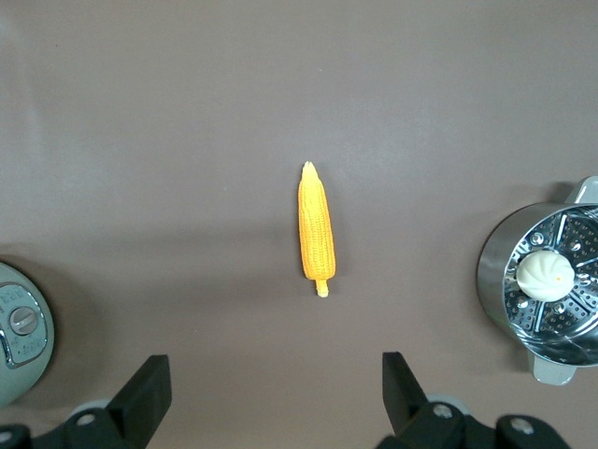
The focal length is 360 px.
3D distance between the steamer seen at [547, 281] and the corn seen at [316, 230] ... 14.0 inches
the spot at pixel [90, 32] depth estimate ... 21.7 inches
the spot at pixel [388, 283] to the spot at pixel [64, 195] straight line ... 21.4 inches
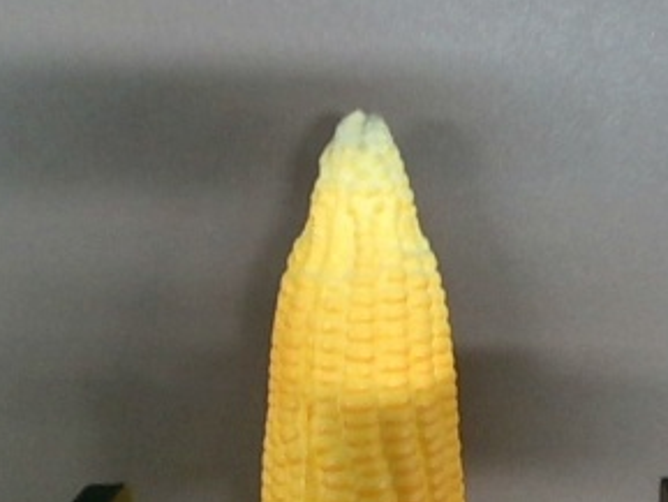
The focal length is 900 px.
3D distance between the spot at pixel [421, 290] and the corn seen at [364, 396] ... 1.0 inches
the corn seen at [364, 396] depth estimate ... 7.6 inches
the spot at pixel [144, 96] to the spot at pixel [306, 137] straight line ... 1.6 inches
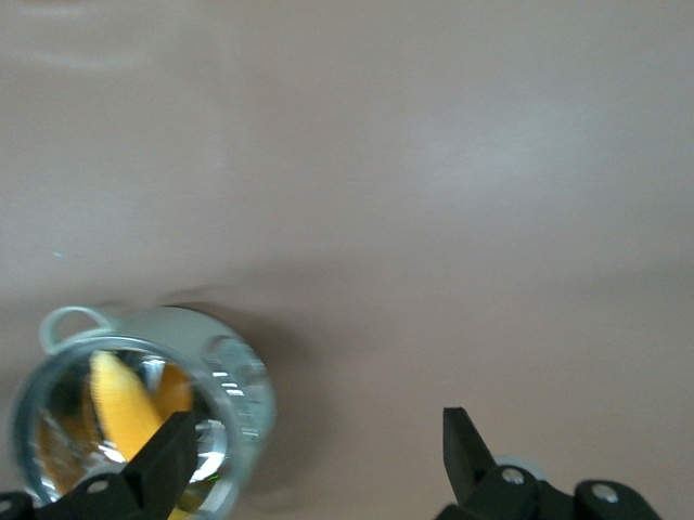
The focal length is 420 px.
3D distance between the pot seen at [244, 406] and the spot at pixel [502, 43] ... 19.4 inches
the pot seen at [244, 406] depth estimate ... 17.0 inches
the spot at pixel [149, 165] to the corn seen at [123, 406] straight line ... 11.2 inches
